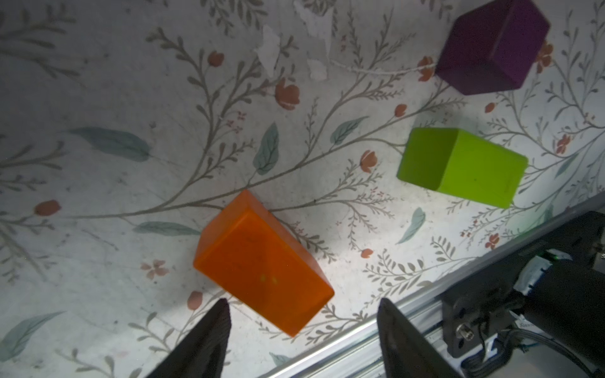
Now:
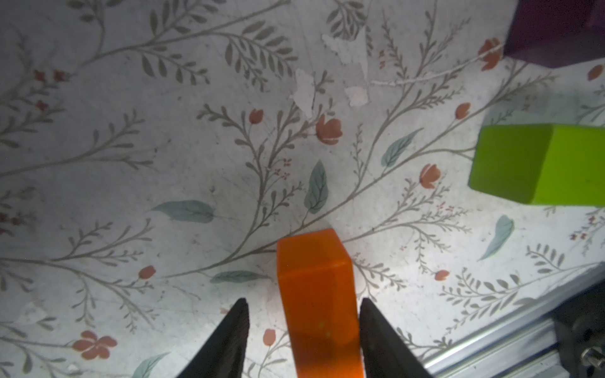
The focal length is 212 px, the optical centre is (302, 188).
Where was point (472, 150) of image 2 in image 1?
[403, 146]
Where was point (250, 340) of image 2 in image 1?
[172, 302]
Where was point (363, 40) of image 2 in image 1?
[330, 19]
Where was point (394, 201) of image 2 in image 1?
[337, 178]
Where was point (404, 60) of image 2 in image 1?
[361, 51]
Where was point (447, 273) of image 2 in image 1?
[371, 252]
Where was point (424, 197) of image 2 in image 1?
[361, 179]
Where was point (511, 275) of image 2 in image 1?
[418, 260]
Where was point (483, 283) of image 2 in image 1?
[397, 265]
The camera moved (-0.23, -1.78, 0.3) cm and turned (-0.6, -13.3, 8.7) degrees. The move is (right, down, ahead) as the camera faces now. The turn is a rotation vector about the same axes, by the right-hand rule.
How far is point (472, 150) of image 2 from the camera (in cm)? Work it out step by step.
In image 1: (403, 146)
Lens distortion: small
With the camera's turn undone = (403, 146) rotated by (0.6, 13.3, -8.7) degrees = (463, 116)
Disparity in y = 116 - 150 = -34 px
Pixels from centre = 116 - 188 = -72 px
Depth = (focal length * move down - pixels from centre * move ahead) / disparity = (212 * (-1.78) - (-72) * 0.3) / (-34) = (-377.36 - (-21.6)) / (-34) = -355.76 / (-34) = 10.5 cm
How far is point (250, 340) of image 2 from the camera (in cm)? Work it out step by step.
In image 1: (172, 302)
Lens distortion: small, but non-square pixels can throw off triangulation
Depth: about 11.7 cm
